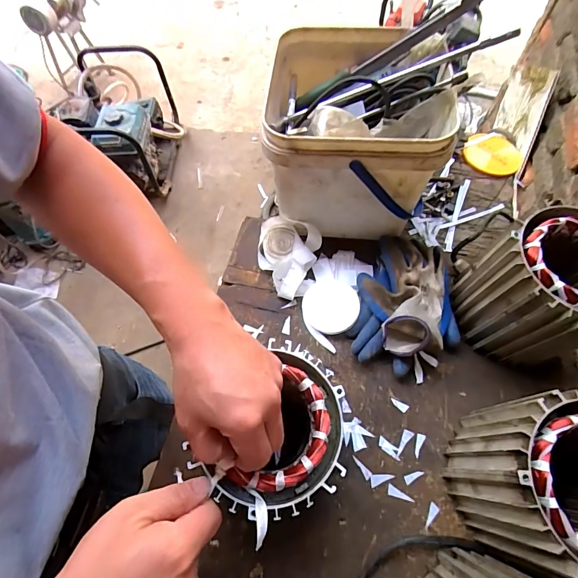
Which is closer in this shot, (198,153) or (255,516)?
(255,516)

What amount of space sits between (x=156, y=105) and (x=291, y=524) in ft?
5.73

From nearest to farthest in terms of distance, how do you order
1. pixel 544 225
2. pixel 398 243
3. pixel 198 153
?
pixel 544 225 → pixel 398 243 → pixel 198 153

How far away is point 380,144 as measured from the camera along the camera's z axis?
371 millimetres

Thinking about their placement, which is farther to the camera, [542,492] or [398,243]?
[398,243]

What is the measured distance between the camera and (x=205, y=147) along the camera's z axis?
5.740 ft

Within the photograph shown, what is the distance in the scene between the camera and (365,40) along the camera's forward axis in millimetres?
460

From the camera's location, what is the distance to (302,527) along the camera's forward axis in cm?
41.0

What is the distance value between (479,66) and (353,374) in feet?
7.03

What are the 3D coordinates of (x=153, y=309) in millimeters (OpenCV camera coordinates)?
(-102, 15, 273)

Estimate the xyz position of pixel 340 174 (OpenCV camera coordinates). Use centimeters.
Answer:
(5.7, -12.9, 40.9)

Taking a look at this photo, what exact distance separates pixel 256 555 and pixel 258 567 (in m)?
0.01

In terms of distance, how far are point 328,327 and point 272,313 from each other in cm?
7.9

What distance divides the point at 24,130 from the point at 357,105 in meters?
0.36

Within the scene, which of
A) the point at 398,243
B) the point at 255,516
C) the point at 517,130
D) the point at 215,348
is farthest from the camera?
the point at 517,130

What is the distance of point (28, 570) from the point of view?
0.900ft

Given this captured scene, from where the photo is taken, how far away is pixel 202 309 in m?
0.28

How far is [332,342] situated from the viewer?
1.598 ft

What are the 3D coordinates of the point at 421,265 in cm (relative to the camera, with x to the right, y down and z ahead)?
(17.2, -3.1, 48.3)

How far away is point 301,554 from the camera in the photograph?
0.40 m

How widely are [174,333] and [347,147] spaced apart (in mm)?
255

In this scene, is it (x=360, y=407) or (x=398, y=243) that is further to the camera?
(x=398, y=243)

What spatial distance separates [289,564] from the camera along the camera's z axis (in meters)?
0.39
